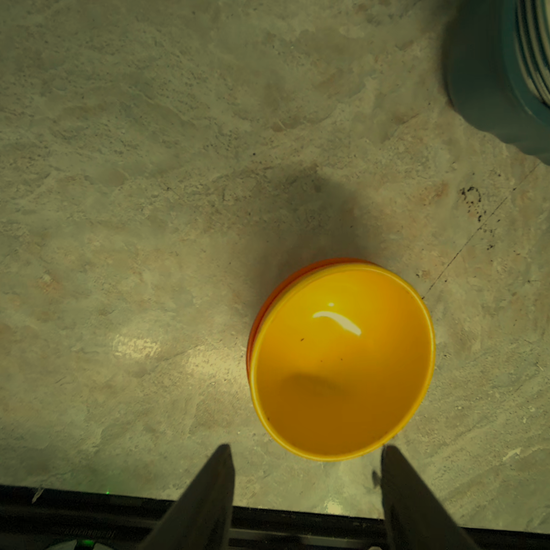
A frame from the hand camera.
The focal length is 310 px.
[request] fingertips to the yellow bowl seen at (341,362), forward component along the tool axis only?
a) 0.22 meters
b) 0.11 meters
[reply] b
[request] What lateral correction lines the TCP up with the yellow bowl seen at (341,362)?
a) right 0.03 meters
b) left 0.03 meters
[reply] a
